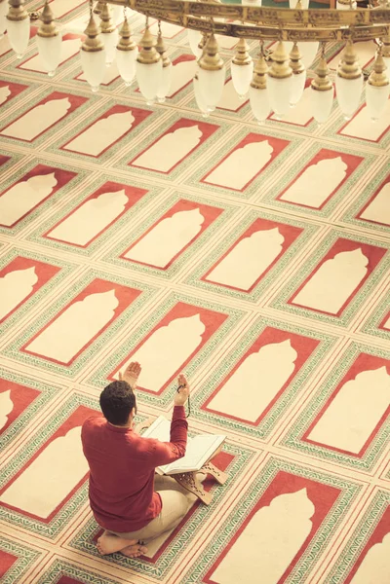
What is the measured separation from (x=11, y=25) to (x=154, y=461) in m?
1.83

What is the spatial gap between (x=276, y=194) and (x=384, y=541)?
2939mm

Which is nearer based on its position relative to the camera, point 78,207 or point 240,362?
point 240,362

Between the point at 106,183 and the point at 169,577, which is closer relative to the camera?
the point at 169,577

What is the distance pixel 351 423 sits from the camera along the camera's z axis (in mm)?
5246

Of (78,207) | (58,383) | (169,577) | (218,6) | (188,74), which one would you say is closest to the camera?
(218,6)

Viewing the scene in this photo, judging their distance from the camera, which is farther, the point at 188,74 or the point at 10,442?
the point at 188,74

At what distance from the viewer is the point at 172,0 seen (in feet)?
9.78

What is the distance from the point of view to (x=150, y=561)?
15.0 ft

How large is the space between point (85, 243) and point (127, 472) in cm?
255

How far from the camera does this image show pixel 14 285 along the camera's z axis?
624 centimetres

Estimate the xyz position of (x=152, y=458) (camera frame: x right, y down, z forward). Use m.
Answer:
(-0.17, 0.67, 4.27)

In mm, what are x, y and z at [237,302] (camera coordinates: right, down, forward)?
(241, 58, 6078)

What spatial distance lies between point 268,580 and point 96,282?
2.35 metres

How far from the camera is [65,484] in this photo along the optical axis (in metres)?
4.95

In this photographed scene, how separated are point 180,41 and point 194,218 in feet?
9.66

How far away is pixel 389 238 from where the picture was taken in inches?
259

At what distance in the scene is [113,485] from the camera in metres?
4.32

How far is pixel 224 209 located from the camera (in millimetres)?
6859

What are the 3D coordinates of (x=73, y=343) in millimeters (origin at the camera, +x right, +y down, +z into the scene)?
(-658, 277, 5793)

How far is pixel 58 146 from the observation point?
7.63m

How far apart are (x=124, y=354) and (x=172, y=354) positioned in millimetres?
254

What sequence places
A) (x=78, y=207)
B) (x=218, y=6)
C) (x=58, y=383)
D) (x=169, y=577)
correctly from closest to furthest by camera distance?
(x=218, y=6), (x=169, y=577), (x=58, y=383), (x=78, y=207)
